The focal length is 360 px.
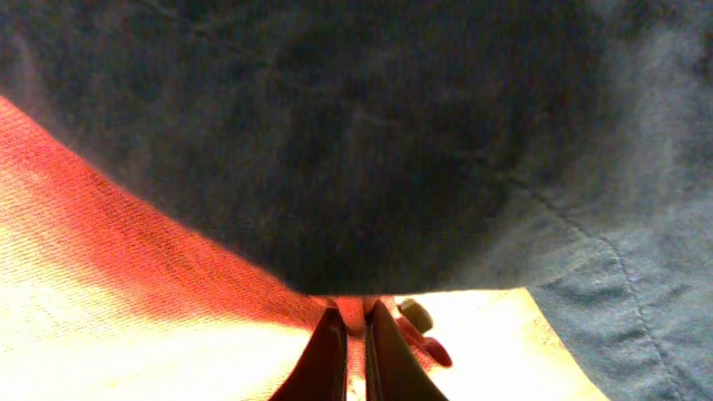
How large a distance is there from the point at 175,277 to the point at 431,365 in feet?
0.240

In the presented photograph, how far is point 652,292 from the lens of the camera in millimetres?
82

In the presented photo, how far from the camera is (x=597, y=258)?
0.079 meters

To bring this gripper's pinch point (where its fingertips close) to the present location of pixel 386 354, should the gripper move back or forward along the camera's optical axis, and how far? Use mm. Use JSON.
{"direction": "back", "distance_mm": 27}

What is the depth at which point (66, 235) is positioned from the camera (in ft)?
0.263

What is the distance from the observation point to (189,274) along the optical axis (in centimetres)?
8.7

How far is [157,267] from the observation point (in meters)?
0.086

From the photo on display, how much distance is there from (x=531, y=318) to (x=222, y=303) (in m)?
0.091

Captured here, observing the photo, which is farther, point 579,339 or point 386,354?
point 579,339

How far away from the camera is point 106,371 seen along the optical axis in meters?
0.094

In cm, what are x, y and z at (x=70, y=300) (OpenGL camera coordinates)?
(-6.7, -2.4, -8.5)

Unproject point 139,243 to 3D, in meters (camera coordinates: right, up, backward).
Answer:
(-0.050, -0.010, -0.084)

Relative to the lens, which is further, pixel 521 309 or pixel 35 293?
pixel 521 309

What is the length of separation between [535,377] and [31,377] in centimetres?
15.0

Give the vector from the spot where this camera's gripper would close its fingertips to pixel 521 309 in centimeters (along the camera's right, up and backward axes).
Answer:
(5.1, 0.2, -1.3)

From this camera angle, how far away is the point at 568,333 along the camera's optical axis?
96 millimetres

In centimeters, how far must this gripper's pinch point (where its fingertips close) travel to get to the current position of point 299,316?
1.5

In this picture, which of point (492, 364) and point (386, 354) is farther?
point (492, 364)

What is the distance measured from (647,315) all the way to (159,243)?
11.7cm

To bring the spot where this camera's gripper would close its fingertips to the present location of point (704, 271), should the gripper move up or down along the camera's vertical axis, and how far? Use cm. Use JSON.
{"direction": "up", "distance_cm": 1.9}

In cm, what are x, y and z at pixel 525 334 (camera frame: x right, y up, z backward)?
(5.4, -4.3, -11.3)

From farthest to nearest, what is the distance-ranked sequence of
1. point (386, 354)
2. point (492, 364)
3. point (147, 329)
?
point (492, 364) → point (147, 329) → point (386, 354)

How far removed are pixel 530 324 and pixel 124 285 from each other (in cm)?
11.5

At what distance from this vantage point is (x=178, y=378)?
0.326ft

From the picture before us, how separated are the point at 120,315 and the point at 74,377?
0.080 feet

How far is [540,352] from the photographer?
119 mm

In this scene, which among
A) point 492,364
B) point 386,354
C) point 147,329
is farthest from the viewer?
point 492,364
